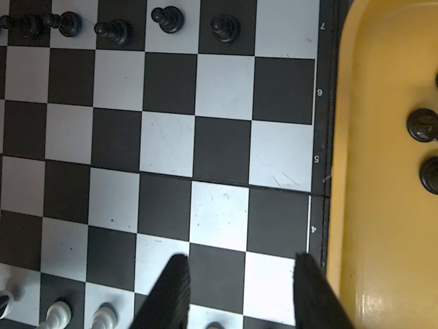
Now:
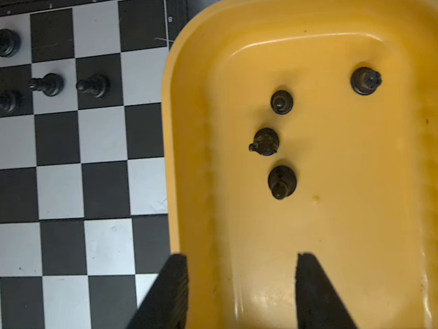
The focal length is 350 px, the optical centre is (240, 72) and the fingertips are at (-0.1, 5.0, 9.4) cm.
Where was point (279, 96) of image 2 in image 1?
out of view
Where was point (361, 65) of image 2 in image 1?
out of view
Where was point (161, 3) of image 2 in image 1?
out of view
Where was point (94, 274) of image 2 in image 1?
[197, 243]
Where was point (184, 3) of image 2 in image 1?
out of view
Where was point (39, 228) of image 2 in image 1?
[138, 180]
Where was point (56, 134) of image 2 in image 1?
[169, 78]
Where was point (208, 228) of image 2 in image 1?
[343, 217]
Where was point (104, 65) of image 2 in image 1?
[235, 5]
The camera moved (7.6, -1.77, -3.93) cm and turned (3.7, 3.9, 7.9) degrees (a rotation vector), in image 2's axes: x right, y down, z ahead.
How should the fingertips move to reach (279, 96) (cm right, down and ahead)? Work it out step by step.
Match in image 1: out of view, so can't triangulate
Depth ≈ 23.4 cm
Right of the camera = (x - centre x) × depth / focal length = (279 - 240) × 23.4 / 350 = 2.6 cm
Down from the camera = (y - centre y) × depth / focal length = (96 - 72) × 23.4 / 350 = 1.6 cm
Offset = (right, down, depth) - fingertips = (2.6, 1.6, 23.4) - (-0.1, 5.0, 9.4) = (2.7, -3.4, 14.0) cm
Would the fingertips close on that exact spot? no
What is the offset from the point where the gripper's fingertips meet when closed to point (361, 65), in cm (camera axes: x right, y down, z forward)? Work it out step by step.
Match in image 1: out of view, so can't triangulate
Depth ≈ 23.8 cm
Right of the camera = (x - centre x) × depth / focal length = (361 - 240) × 23.8 / 350 = 8.2 cm
Down from the camera = (y - centre y) × depth / focal length = (65 - 72) × 23.8 / 350 = -0.5 cm
Offset = (right, down, depth) - fingertips = (8.2, -0.5, 23.8) - (-0.1, 5.0, 9.4) = (8.3, -5.5, 14.4) cm
Would the fingertips close on that exact spot? no
